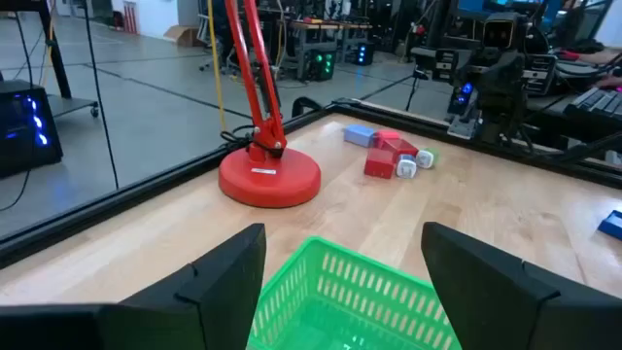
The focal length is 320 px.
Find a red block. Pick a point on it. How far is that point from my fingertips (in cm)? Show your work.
Where the fingertips would meet: pixel (342, 233), depth ~ 11.0 cm
Red block: pixel (379, 163), depth ~ 50.4 cm
Forward = object depth - fingertip depth = 50.4 - 11.0 = 39.4 cm
Right of the fingertips ~ 9.5 cm
Down from the fingertips ~ -4.2 cm
Total distance = sqrt(forward**2 + right**2 + down**2) = sqrt(39.4**2 + 9.5**2 + (-4.2)**2) = 40.7 cm
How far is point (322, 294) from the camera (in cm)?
27.0
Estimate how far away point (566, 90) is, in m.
0.986
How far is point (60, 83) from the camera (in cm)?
276.0
